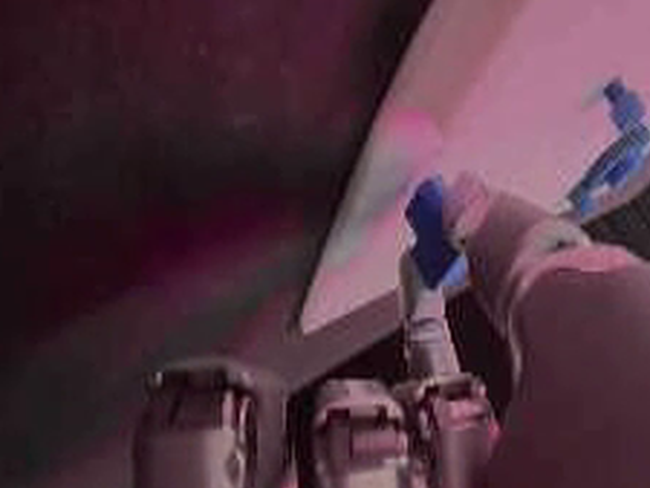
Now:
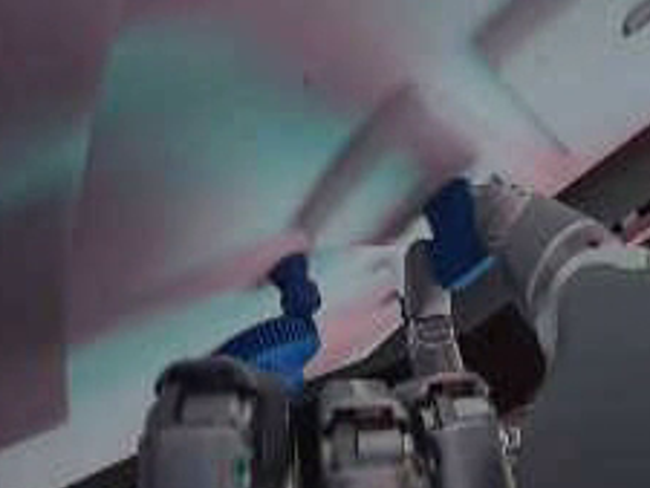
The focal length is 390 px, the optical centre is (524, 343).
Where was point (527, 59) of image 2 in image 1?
out of view
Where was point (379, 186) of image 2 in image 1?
out of view
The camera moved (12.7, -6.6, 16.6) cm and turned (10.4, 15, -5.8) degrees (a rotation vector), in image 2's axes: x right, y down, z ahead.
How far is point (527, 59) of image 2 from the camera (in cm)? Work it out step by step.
In image 1: out of view, so can't triangulate
Depth ~ 9.0 cm
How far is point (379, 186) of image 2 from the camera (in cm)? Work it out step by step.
In image 1: out of view, so can't triangulate
Depth ~ 10.5 cm
